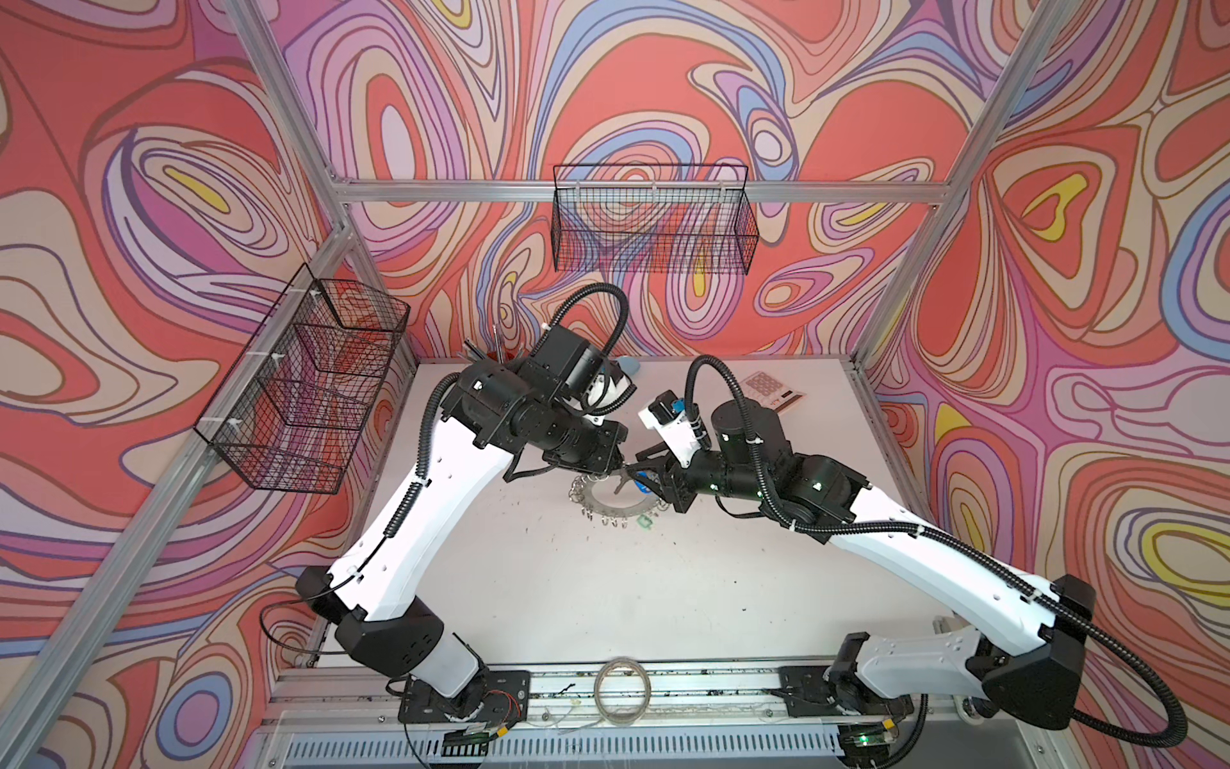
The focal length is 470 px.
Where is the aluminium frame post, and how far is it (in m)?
(375, 281), 1.058 m
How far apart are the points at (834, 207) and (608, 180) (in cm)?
48.1
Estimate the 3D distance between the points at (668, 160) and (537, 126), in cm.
25.5
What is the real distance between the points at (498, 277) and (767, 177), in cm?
62.3
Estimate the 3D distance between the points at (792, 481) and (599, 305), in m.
0.772
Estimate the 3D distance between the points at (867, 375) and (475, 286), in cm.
105.0
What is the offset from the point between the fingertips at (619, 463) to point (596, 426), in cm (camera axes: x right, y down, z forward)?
-2.8, -5.5, -8.2
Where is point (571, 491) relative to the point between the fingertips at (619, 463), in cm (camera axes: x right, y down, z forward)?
-7.3, 5.0, 5.4
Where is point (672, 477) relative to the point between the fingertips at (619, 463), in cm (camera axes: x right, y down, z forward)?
6.4, 0.7, -8.4
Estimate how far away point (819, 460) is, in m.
0.520
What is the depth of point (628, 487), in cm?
68.0
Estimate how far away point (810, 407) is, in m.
1.135
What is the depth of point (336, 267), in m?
0.895
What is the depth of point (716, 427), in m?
0.516
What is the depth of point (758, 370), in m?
1.219
